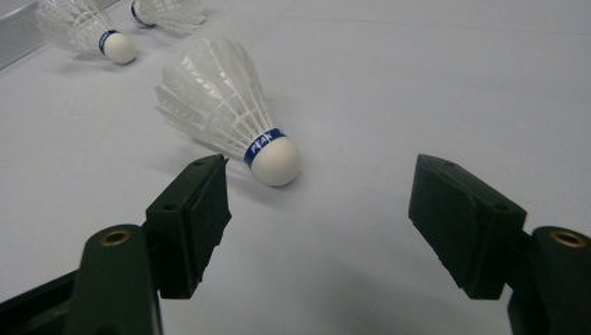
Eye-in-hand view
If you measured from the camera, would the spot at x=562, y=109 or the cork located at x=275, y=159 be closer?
the cork located at x=275, y=159
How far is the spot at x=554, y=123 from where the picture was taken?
roughly 16.5 cm
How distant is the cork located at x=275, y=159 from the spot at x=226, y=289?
roughly 6.2 cm
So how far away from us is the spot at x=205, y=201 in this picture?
roughly 7.8 cm
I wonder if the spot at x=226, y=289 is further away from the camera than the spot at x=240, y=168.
no
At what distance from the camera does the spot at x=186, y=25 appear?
roughly 31.3 cm
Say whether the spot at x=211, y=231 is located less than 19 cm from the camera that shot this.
yes
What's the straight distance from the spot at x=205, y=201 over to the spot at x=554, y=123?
roughly 18.9 cm
